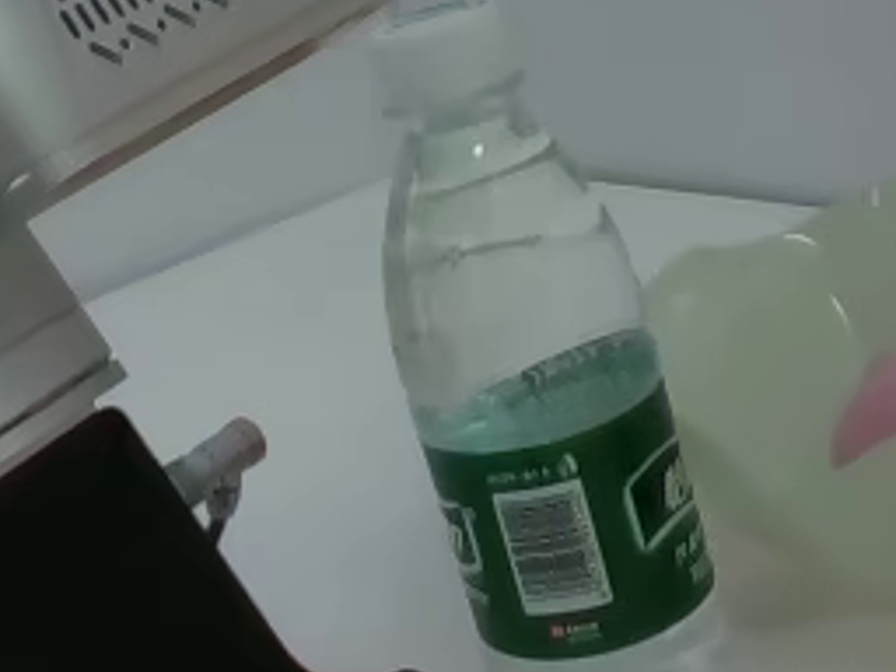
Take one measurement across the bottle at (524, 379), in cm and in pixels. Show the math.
Actual size ≈ 5.8 cm
Edge pixels: (413, 409), (653, 346)
Size in the image = √((653 - 413)² + (409 - 346)²) = 248 px
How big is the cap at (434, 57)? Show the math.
Actual size ≈ 3.2 cm
Edge pixels: (376, 75), (509, 34)
Size in the image = √((509 - 376)² + (75 - 34)²) = 139 px
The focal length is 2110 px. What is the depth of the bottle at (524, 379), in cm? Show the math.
Depth = focal length · actual size / size in the image = 2110 · 5.8 / 248 = 49.3 cm
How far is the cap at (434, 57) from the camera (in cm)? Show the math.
Depth = focal length · actual size / size in the image = 2110 · 3.2 / 139 = 48.6 cm
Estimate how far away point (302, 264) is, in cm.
100.3
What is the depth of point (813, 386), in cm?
63.2
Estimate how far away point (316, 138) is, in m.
1.109
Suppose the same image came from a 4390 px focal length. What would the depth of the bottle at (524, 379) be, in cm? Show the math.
Depth = focal length · actual size / size in the image = 4390 · 5.8 / 248 = 102.7 cm
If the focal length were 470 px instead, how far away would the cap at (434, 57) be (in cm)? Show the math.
Depth = focal length · actual size / size in the image = 470 · 3.2 / 139 = 10.8 cm
